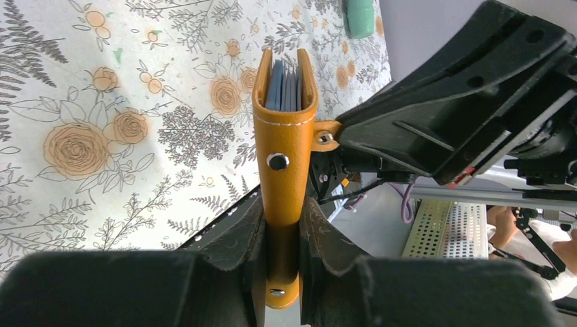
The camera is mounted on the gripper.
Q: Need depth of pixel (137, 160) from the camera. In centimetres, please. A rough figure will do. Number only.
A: 24
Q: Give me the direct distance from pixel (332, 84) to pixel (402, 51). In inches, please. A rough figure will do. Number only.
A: 12
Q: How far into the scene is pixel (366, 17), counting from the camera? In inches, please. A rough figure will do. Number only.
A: 19
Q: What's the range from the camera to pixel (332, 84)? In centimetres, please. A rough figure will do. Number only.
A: 48
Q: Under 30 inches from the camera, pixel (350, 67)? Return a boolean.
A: True
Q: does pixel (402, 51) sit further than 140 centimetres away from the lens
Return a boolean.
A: False
